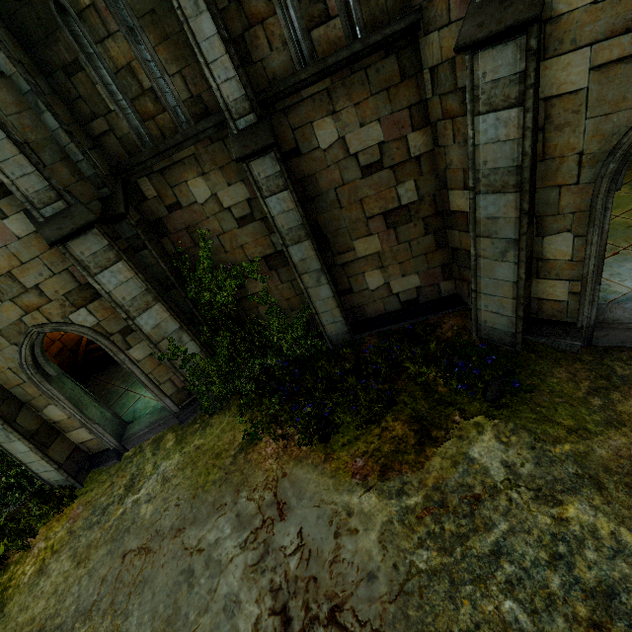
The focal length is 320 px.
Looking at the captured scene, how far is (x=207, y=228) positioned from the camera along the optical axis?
302 inches

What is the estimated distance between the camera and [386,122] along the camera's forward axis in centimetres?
624

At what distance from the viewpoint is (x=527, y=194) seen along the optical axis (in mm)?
4855

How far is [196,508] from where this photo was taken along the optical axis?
21.4 ft

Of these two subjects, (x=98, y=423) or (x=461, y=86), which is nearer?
(x=461, y=86)

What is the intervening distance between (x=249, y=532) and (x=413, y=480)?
309cm

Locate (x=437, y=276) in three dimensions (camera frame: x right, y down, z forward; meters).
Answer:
(3.04, -1.00, 7.88)

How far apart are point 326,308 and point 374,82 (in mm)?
4774

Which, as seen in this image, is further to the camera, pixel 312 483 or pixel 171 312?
pixel 171 312

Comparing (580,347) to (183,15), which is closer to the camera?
(183,15)

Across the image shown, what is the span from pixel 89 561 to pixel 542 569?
26.9ft

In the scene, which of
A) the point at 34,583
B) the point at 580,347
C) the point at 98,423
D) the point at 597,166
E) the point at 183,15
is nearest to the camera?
the point at 597,166

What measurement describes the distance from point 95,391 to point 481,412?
1327 centimetres

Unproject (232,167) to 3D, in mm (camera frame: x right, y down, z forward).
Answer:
(-1817, -3237, 6883)

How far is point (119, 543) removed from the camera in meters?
6.61

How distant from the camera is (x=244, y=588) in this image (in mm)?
5074

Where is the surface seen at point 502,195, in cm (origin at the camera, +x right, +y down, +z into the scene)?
(303, -197, 514)

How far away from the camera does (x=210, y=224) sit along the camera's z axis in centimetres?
761

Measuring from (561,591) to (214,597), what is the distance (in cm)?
495

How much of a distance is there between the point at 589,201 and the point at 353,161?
4.15 m

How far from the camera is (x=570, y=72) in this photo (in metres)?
4.26

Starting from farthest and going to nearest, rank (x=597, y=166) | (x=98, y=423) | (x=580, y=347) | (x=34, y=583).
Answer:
(x=98, y=423) → (x=34, y=583) → (x=580, y=347) → (x=597, y=166)

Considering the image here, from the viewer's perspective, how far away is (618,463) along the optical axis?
4613mm
